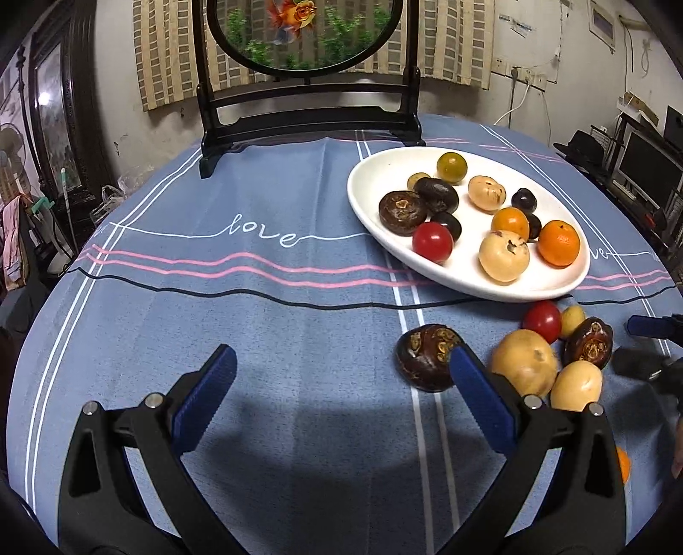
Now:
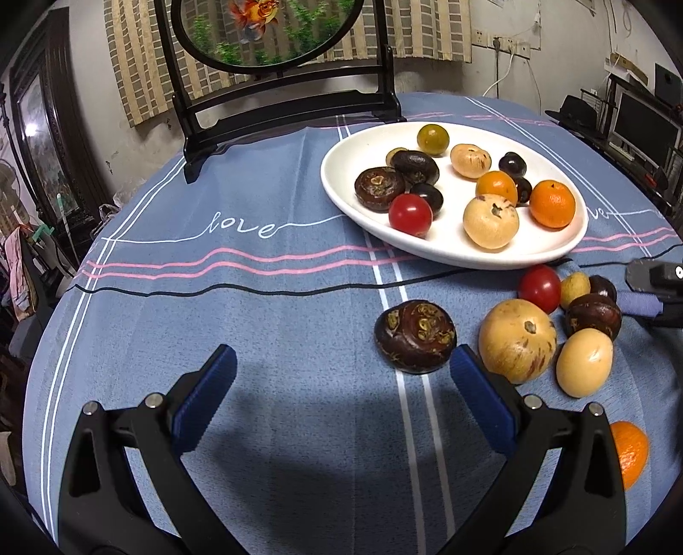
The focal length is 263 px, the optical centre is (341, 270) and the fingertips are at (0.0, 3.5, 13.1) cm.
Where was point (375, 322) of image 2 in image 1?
[396, 341]
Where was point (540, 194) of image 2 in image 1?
[550, 233]
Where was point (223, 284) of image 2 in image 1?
[245, 290]
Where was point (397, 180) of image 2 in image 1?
[421, 206]
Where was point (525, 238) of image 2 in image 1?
[533, 273]
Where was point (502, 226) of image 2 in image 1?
[515, 262]
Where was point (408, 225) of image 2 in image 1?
[430, 252]
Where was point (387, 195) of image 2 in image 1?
[411, 220]
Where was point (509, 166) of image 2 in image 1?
[521, 202]
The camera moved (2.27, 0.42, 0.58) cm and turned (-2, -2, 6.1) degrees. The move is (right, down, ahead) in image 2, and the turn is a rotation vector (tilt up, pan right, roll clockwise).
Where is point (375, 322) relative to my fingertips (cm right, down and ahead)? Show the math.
In image 1: (396, 341)
Lens distortion: small
With the camera's turn undone = (396, 341) rotated by (2, 2, -6.1) degrees = (412, 325)
Parallax in x = 412 - 375 = 37 px
Pixels from centre = 412 - 341 = 71 px
Depth = (focal length * move right - pixels from centre * move ahead) / parallax = (263 * 2.27 - 71 * 0.58) / 37 = (597.01 - 41.18) / 37 = 555.83 / 37 = 15.0 cm
Right of the camera = (x - centre x) * depth / focal length = (375 - 341) * 15.0 / 263 = 1.9 cm
Down from the camera = (y - centre y) * depth / focal length = (322 - 270) * 15.0 / 263 = 3.0 cm
From the fingertips = (right, down, depth) - fingertips = (1.9, 3.0, 15.0) - (0.0, 3.5, 13.1) = (1.9, -0.5, 1.9) cm
If I closed now, would that point be between the fingertips? no
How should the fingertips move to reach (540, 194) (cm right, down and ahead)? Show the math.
In image 1: (550, 233)
Lens distortion: too large to triangulate
Depth by eye: about 16.2 cm
Right of the camera: about 16.3 cm
Down from the camera: about -6.2 cm
From the fingertips = (right, down, depth) - fingertips = (16.3, -6.2, 16.2) - (0.0, 3.5, 13.1) = (16.3, -9.7, 3.1) cm
If I closed now, would that point be between the fingertips? no
